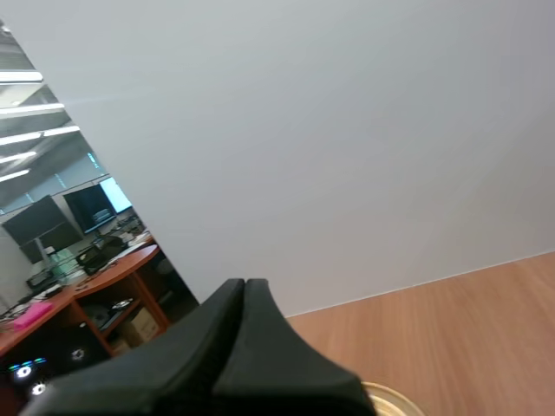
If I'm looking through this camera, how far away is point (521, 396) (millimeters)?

Maybe 307 mm.

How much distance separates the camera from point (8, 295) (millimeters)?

The camera is 2327 mm from point (8, 295).

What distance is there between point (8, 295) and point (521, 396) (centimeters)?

297.4 cm or so.

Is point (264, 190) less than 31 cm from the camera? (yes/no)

No

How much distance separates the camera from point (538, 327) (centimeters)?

I'd estimate 36.1 cm.

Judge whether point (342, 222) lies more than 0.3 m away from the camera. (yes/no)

Yes

